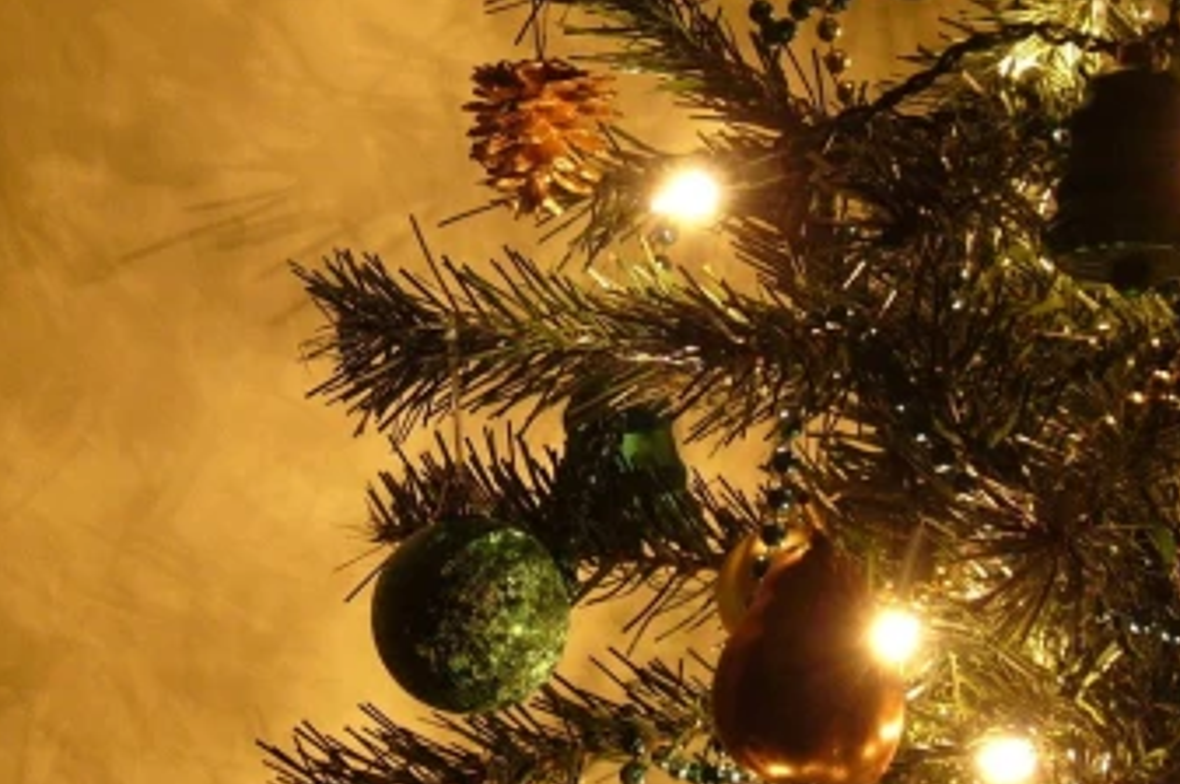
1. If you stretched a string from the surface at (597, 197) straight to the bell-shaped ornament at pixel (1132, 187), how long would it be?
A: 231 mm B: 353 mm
A
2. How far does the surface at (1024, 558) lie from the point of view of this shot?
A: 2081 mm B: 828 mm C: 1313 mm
B
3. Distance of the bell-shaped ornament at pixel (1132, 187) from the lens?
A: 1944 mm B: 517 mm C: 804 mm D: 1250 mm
C
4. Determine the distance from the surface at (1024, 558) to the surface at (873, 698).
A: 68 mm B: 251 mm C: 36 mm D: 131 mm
A
